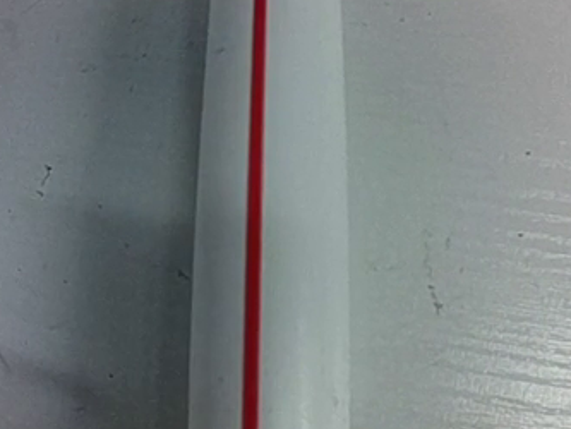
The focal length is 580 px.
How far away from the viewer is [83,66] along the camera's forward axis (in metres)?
0.127

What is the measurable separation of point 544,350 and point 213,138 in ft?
0.234

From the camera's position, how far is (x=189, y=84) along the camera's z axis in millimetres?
121

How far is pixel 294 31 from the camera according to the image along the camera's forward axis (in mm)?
107

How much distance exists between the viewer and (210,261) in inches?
3.80

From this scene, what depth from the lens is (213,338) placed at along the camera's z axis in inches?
3.58

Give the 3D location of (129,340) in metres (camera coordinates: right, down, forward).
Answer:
(-0.030, 0.025, 0.109)

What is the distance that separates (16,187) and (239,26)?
0.203ft

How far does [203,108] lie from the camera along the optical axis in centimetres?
11.1

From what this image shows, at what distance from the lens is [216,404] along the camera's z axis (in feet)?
0.283

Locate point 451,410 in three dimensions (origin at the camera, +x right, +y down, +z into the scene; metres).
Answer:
(0.029, 0.035, 0.097)

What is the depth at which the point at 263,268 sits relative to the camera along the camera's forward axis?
0.092 meters

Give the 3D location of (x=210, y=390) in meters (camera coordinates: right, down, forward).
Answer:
(-0.012, 0.027, 0.088)

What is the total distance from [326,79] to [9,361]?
88 millimetres

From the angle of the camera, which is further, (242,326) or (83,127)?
(83,127)

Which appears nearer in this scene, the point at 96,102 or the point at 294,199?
the point at 294,199

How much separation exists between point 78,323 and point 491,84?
0.096 meters

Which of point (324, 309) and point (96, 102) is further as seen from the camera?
point (96, 102)

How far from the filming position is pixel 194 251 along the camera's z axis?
102 millimetres

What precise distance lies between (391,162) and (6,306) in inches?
3.40

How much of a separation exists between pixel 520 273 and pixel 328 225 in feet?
0.120
